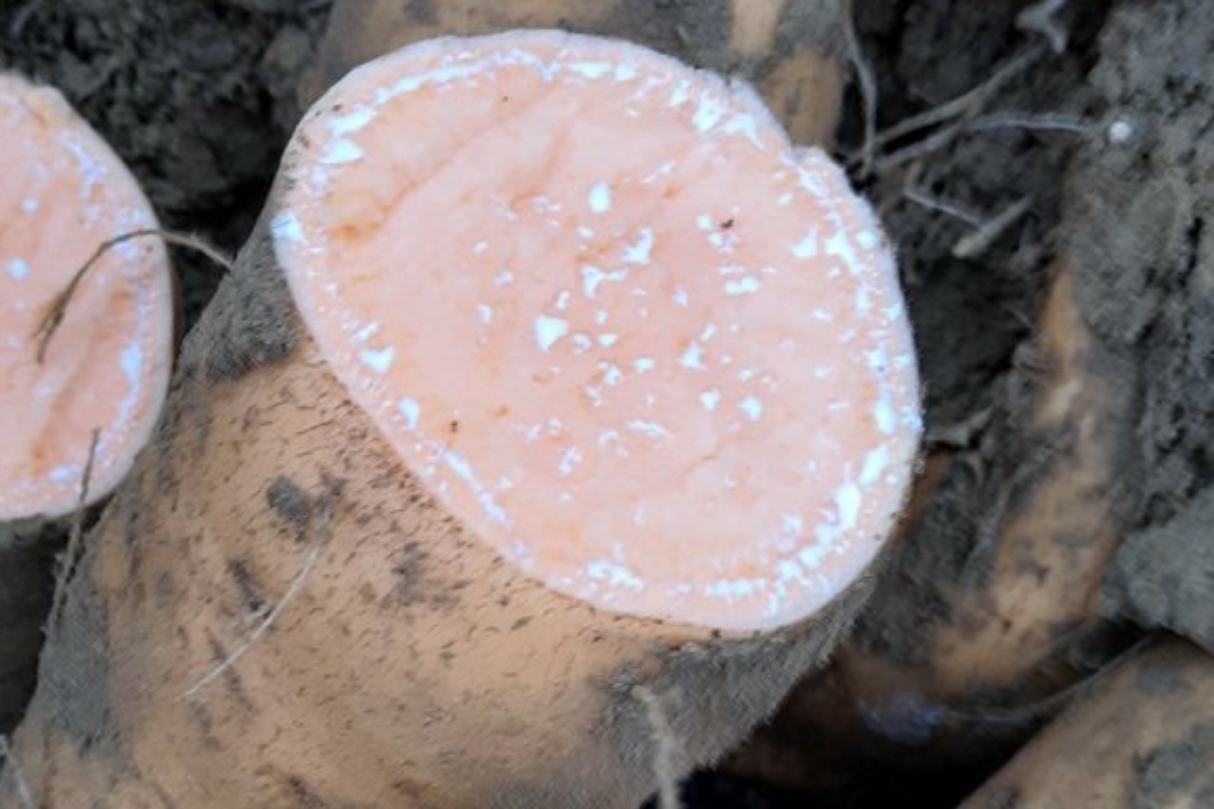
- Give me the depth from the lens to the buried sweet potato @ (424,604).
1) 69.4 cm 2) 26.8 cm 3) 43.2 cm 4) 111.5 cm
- 2)
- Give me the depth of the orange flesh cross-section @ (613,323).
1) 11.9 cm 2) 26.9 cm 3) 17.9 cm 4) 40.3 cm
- 2)
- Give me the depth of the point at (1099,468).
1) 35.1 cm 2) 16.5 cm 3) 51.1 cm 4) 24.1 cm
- 1)
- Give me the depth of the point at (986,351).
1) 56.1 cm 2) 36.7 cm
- 2)
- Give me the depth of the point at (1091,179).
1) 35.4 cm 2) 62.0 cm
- 1)
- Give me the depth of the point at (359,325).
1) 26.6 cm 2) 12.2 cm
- 1)
